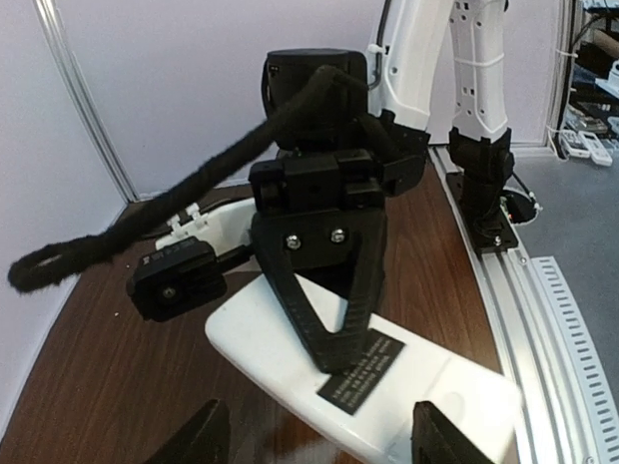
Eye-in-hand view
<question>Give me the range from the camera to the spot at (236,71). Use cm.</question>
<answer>58.9 cm</answer>
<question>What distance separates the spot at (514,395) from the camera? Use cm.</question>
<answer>9.3 cm</answer>
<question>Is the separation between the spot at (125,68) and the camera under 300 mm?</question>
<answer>No</answer>
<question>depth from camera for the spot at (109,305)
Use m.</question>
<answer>0.489 m</answer>
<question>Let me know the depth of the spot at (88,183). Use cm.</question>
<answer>65.3 cm</answer>
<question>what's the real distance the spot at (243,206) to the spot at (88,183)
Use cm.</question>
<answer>66.3 cm</answer>
